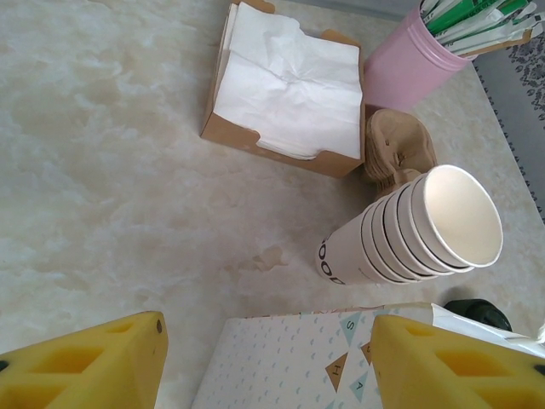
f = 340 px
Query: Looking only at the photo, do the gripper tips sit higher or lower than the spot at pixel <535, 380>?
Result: Higher.
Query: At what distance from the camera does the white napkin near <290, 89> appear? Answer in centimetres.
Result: Around 44.3 cm.
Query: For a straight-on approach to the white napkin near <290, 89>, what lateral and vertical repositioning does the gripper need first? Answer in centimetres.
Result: Right: 2.8 cm and up: 1.8 cm.
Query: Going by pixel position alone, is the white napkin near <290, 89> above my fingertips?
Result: Yes.
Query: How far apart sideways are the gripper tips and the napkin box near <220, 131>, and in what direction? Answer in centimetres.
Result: Left: 5.8 cm.
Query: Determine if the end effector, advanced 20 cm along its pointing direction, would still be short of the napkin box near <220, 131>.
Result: Yes.
